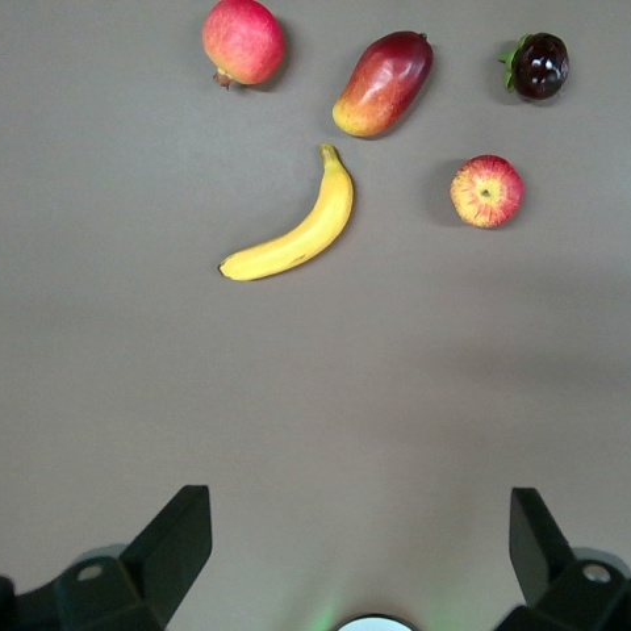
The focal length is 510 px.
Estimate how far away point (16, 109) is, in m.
0.587
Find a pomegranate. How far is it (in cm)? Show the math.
Pixel: (243, 38)
Opposite edges: (203, 44), (284, 44)
Size in the image = 284 − 203 = 81 px
Physical size ≈ 8.0 cm
Distance from the camera = focal length × physical size / size in the image = 510 × 8.0 / 81 = 50.4 cm
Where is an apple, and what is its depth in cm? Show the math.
Pixel: (488, 189)
Opposite edges: (454, 207), (519, 174)
Size in the image = √((519 − 454)² + (207 − 174)²) = 73 px
Physical size ≈ 7.3 cm
Distance from the camera = focal length × physical size / size in the image = 510 × 7.3 / 73 = 51.0 cm
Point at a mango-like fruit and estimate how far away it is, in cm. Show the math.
Pixel: (389, 75)
Opposite edges: (355, 136), (413, 31)
Size in the image = √((413 − 355)² + (136 − 31)²) = 120 px
Physical size ≈ 11.6 cm
Distance from the camera = focal length × physical size / size in the image = 510 × 11.6 / 120 = 49.3 cm
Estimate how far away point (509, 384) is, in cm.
62.6
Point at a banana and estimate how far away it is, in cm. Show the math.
Pixel: (289, 250)
Opposite edges: (254, 279), (346, 170)
Size in the image = √((346 − 254)² + (279 − 170)²) = 143 px
Physical size ≈ 16.0 cm
Distance from the camera = focal length × physical size / size in the image = 510 × 16.0 / 143 = 57.1 cm
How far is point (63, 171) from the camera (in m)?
0.600
